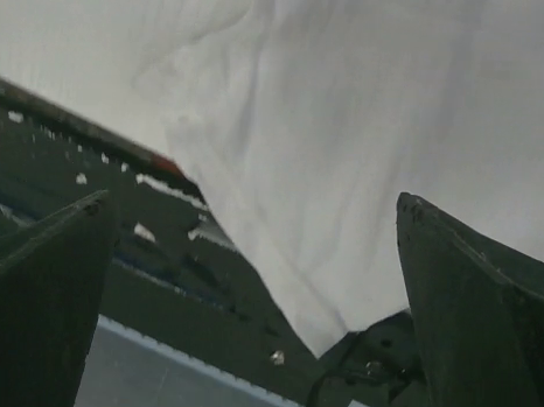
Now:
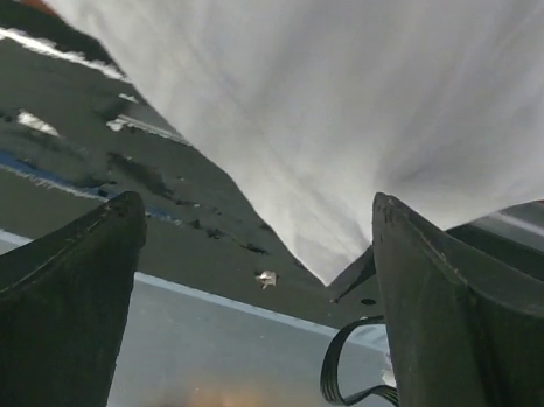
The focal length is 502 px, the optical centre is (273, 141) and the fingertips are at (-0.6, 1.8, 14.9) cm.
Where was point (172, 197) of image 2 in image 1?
[219, 288]
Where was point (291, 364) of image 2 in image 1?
out of view
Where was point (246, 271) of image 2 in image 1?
[264, 352]
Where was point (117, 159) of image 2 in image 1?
[188, 259]
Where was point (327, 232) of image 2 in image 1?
[318, 316]
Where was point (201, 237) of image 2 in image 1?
[235, 321]
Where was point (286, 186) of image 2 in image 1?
[292, 278]
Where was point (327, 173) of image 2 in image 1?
[319, 272]
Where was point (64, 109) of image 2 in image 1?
[163, 223]
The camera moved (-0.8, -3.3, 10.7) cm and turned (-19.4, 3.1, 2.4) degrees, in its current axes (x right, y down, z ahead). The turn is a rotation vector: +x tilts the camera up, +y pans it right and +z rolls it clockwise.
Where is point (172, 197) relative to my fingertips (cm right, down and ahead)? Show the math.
In image 1: (219, 288)
Lens distortion: small
With the camera's turn undone = (219, 288) rotated by (19.4, -3.1, -2.4) degrees = (196, 117)
Parallax in y = 117 - 197 = -80 px
Pixels from centre = 117 - 141 = -24 px
Depth = (focal length * move down - pixels from centre * move ahead) / parallax = (502 * (-3.3) - (-24) * 10.7) / (-80) = (-1656.6 - (-256.8)) / (-80) = -1399.8 / (-80) = 17.5 cm
Right of the camera = (x - centre x) * depth / focal length = (172 - 273) * 17.5 / 502 = -3.5 cm
Down from the camera = (y - centre y) * depth / focal length = (197 - 141) * 17.5 / 502 = 2.0 cm
From the fingertips = (right, down, depth) - fingertips = (-3.5, 2.0, 17.5) - (-0.6, 1.8, 14.9) = (-2.9, 0.2, 2.6) cm
If I closed now, would that point be between the fingertips? no
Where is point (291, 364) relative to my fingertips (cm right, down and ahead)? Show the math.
In image 1: out of view, so can't triangulate
Estimated depth ≈ 30.2 cm
Right of the camera = (x - centre x) * depth / focal length = (291 - 273) * 30.2 / 502 = 1.1 cm
Down from the camera = (y - centre y) * depth / focal length = (364 - 141) * 30.2 / 502 = 13.4 cm
From the fingertips = (right, down, depth) - fingertips = (1.1, 13.4, 30.2) - (-0.6, 1.8, 14.9) = (1.7, 11.6, 15.3) cm
If I closed now, would that point be between the fingertips? no
